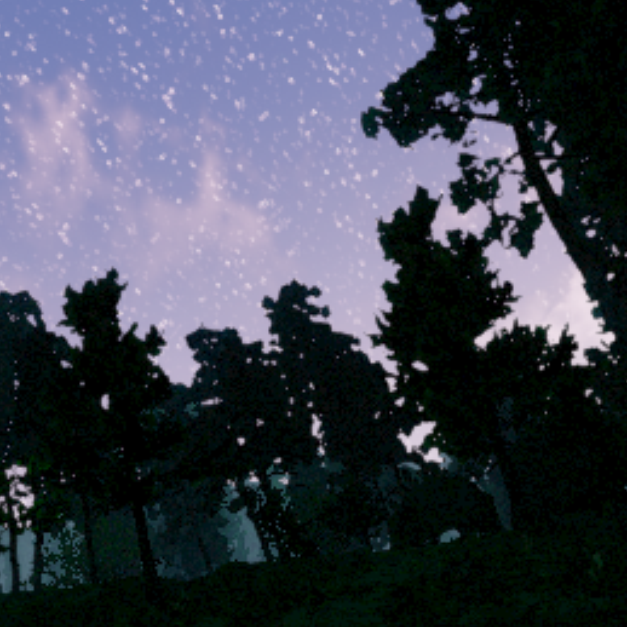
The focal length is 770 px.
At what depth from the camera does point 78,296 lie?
31.7 meters

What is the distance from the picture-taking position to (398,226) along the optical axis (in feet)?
124

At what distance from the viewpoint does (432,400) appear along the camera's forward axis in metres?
31.6

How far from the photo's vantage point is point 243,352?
67442 mm

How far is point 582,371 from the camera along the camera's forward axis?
3219cm

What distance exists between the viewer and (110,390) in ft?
97.5
